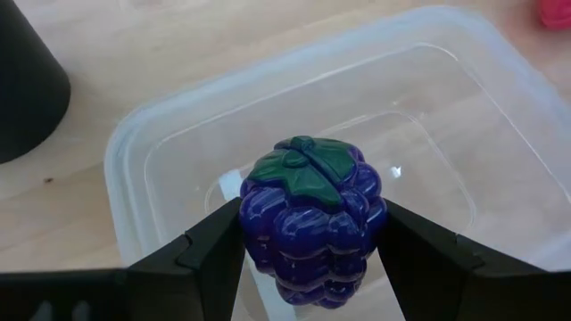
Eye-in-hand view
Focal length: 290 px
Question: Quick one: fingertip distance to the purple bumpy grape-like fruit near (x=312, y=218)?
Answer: The fingertips are 3.5 centimetres from the purple bumpy grape-like fruit near (x=312, y=218).

